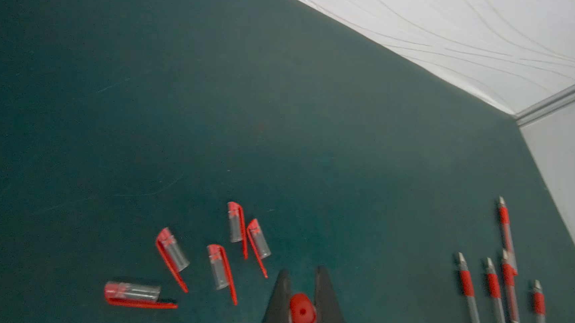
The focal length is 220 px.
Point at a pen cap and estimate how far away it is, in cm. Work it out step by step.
Position in the image: (166, 238)
Opposite edges: (161, 231), (184, 268)
Size in pixels = √((184 - 161)² + (268 - 231)²) = 44 px
True size ≈ 3.5 cm
Distance = focal length × true size / size in pixels = 220 × 3.5 / 44 = 17.5 cm
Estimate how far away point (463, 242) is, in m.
0.340
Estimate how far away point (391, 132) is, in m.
0.378
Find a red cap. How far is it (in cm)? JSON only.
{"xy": [302, 309], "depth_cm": 7.6}
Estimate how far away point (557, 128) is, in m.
0.591
